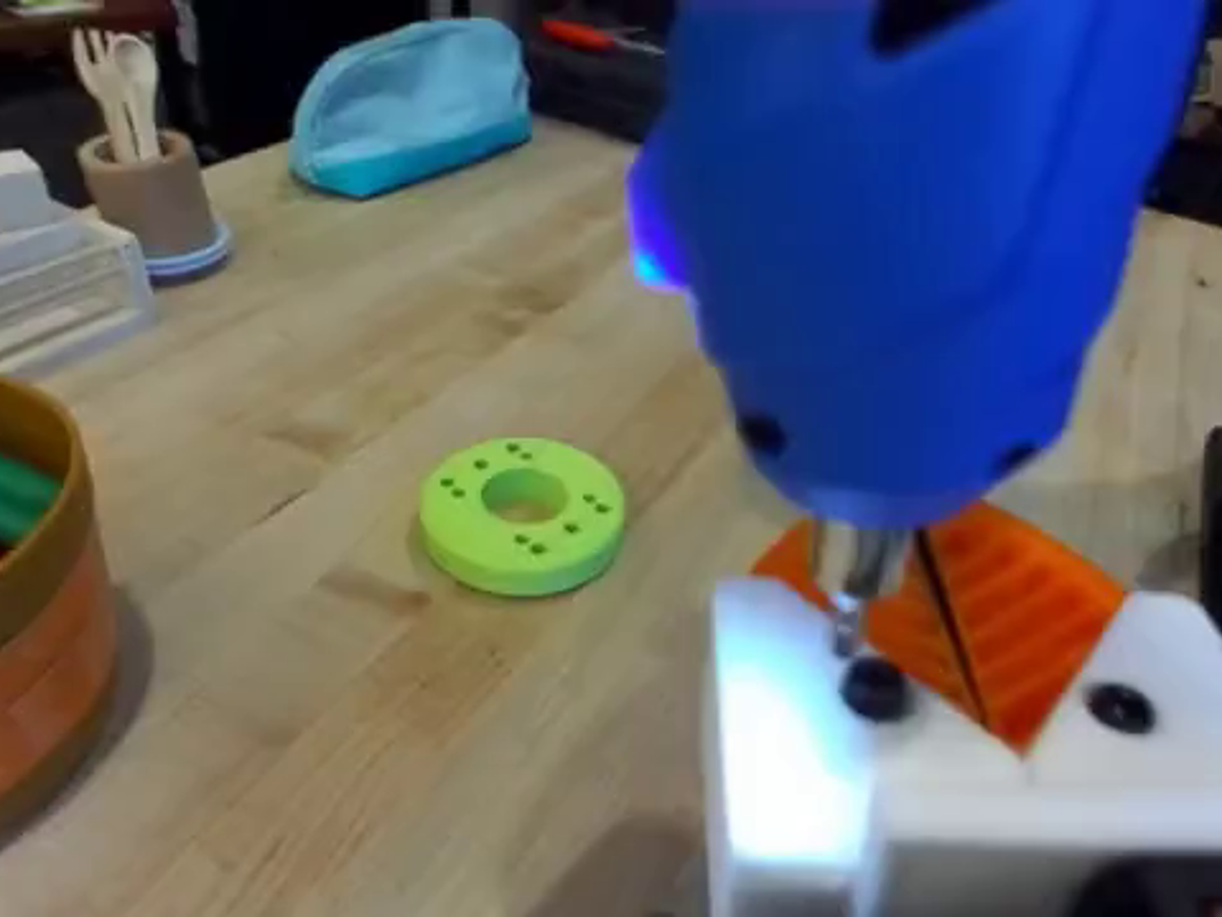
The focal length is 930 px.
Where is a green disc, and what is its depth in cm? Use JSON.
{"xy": [518, 497], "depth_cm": 42.0}
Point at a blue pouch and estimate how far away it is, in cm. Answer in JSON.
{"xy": [411, 110], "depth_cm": 68.7}
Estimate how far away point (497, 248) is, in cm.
63.2
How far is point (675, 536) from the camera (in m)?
0.423
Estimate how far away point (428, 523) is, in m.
0.384
